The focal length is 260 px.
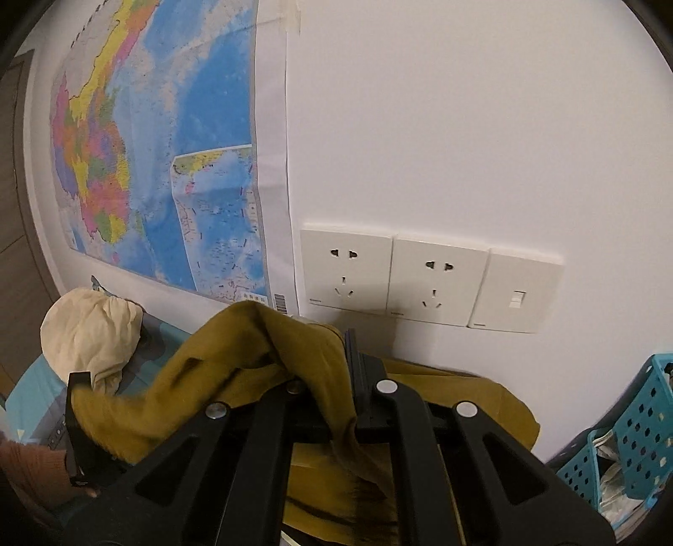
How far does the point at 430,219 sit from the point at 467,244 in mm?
40

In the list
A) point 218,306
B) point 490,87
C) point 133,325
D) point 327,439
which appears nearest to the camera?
point 327,439

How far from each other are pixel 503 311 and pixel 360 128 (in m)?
0.216

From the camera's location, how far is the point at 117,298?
43.6cm

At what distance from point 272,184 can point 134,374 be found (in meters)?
0.459

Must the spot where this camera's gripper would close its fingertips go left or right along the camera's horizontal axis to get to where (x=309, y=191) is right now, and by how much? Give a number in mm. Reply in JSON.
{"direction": "left", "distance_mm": 27}

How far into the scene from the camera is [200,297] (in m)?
0.337

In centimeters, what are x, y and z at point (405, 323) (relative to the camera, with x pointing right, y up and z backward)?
(6.9, -5.2, -25.7)

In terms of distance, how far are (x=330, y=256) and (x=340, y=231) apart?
0.089 feet

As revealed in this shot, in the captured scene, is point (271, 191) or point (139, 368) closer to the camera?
point (271, 191)

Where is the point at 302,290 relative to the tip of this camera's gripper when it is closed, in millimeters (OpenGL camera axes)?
(-39, 17, -147)

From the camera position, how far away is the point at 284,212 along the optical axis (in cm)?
24.3

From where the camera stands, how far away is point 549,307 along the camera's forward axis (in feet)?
0.659

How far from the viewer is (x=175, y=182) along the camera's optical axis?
26.4cm

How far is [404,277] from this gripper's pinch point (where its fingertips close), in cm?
12.6

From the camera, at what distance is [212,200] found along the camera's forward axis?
0.853ft

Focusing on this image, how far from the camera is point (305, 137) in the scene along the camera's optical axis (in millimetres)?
207

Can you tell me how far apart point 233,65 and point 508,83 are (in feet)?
0.838

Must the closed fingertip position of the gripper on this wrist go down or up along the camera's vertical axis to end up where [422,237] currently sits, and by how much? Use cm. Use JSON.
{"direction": "up", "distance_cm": 6.7}

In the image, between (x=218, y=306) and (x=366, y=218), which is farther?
(x=218, y=306)

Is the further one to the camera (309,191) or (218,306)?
(218,306)

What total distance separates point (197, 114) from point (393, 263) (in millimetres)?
264

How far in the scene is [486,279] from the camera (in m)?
0.213

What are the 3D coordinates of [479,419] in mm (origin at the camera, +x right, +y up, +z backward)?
(42, -44, -61)

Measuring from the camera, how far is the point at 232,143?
0.737 feet

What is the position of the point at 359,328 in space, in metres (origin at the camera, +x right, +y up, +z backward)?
(0.023, -0.061, -0.276)

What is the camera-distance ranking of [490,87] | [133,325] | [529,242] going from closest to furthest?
[490,87], [529,242], [133,325]
